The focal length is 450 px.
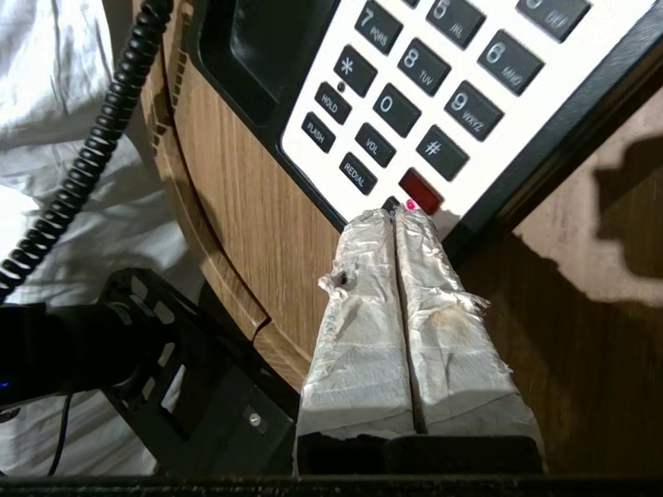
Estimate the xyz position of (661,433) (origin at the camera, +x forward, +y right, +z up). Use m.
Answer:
(0.140, 0.109, -0.061)

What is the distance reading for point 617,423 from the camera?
5.84 inches

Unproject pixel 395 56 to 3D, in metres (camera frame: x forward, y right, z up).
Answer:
(0.134, 0.019, 0.058)

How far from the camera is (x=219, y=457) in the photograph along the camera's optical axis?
1.436 feet

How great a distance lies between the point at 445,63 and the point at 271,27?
8.9cm

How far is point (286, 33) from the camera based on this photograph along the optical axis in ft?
0.577

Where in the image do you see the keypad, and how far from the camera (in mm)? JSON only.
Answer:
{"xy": [420, 90], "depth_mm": 131}

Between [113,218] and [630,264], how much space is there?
0.515 metres

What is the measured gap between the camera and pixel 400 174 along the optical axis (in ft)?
0.471

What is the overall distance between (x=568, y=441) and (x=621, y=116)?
11.6 centimetres

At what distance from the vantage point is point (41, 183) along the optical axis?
422 mm

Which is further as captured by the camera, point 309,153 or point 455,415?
point 309,153

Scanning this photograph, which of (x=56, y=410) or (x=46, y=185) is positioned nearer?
(x=46, y=185)

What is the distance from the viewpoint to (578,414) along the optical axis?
0.512 feet

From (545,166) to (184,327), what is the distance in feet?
1.415

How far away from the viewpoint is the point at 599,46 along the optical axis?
3.83 inches

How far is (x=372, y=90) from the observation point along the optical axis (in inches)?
5.59

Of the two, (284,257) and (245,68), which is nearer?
(245,68)
